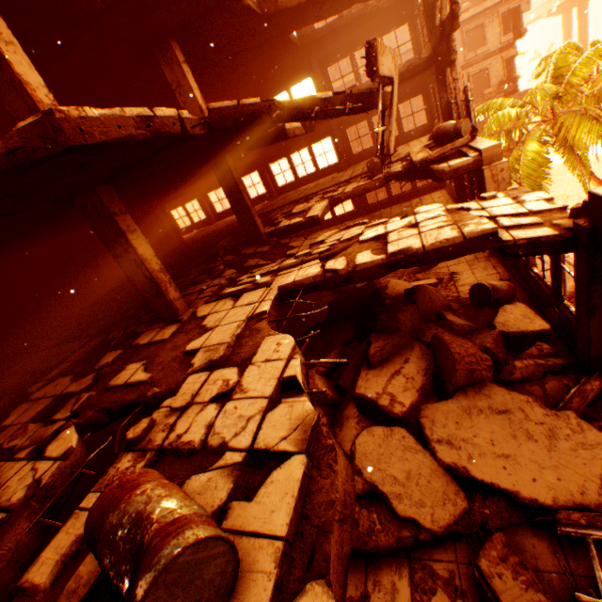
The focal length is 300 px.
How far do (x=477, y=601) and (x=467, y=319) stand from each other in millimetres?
4775

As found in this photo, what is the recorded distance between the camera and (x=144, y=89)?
10.5 meters

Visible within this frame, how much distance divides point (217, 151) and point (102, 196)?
396 centimetres

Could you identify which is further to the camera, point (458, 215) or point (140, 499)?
point (458, 215)

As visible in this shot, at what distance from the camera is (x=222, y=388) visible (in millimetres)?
3430

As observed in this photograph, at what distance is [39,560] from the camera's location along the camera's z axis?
2.42 m

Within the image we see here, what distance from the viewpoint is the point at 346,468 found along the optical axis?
7.54ft

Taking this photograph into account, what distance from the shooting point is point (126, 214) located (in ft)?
18.3

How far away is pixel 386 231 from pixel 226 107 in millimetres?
3494

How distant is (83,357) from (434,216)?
25.7 ft

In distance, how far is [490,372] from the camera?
191 inches

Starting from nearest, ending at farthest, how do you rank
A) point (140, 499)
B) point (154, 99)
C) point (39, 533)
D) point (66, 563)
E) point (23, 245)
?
1. point (140, 499)
2. point (66, 563)
3. point (39, 533)
4. point (23, 245)
5. point (154, 99)

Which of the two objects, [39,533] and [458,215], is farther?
[458,215]

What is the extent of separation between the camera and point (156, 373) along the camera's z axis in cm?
450

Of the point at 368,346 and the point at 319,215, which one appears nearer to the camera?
the point at 368,346

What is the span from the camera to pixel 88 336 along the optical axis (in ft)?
25.4

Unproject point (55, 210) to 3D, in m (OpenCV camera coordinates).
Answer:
(-4.74, -1.75, 5.80)

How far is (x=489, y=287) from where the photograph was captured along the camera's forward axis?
6625 mm

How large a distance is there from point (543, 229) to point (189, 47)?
10.6 m

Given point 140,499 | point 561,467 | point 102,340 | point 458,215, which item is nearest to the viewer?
point 140,499

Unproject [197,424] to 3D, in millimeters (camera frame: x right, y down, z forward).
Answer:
(-1057, 1258, 3061)

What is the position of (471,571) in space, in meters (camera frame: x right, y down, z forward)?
(1.99, 3.16, 3.51)

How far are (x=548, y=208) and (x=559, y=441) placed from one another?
359cm
